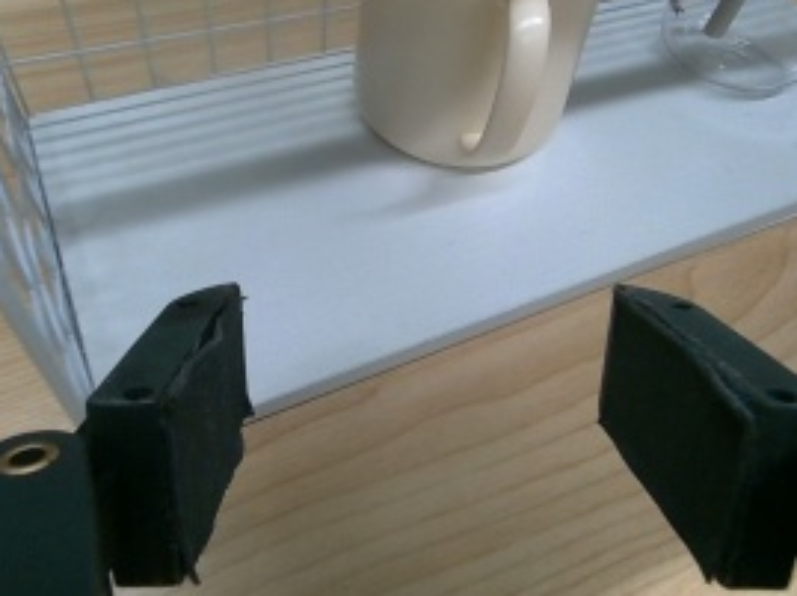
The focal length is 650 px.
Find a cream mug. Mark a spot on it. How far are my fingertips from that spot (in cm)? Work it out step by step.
Where the fingertips would meet: pixel (416, 336), depth: about 11.4 cm
Cream mug: pixel (466, 40), depth: about 19.9 cm
Ahead = object depth - fingertip depth = 19.9 - 11.4 = 8.5 cm
Right of the fingertips: about 2.3 cm
Down from the fingertips: about -8.6 cm
Distance = sqrt(ahead^2 + right^2 + down^2) = sqrt(8.5^2 + 2.3^2 + (-8.6)^2) = 12.3 cm
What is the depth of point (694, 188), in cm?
25.3
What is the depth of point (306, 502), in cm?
18.4
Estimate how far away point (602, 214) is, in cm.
24.0
